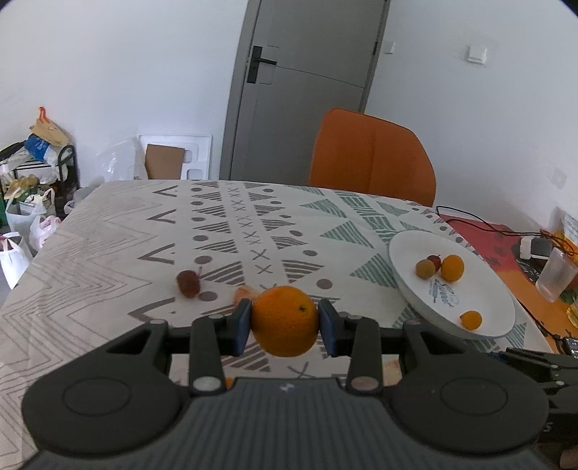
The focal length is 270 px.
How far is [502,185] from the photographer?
747 millimetres

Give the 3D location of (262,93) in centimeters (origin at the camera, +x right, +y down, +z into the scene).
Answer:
(-14.5, -88.7, 142.6)

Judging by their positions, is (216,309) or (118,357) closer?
(118,357)

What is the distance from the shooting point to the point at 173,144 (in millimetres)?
1448

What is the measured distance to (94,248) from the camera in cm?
25.8

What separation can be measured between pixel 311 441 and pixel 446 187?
1.25m

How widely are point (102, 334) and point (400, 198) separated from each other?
2.894 ft

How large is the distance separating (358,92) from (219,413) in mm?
1881

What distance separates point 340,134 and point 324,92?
101.6 cm

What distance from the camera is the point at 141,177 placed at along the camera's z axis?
1348 mm

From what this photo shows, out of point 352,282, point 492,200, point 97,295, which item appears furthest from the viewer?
point 492,200

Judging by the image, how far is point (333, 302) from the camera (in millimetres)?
273

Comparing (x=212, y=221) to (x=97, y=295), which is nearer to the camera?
(x=97, y=295)

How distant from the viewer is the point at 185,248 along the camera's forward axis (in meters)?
0.29

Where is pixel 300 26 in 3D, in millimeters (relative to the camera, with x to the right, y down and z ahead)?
(77, -1281, 1217)

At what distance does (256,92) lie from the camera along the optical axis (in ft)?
4.64

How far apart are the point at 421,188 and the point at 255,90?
44.47 inches

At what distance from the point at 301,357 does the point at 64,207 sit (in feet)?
5.44

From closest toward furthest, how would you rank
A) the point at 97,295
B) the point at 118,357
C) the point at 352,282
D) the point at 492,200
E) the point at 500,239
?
the point at 118,357 → the point at 97,295 → the point at 352,282 → the point at 500,239 → the point at 492,200

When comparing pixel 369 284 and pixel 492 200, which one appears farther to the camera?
pixel 492 200

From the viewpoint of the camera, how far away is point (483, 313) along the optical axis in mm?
283

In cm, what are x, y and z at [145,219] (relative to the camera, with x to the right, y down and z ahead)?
(-19.1, -3.0, 32.6)

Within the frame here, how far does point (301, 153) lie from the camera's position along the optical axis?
1.70 metres
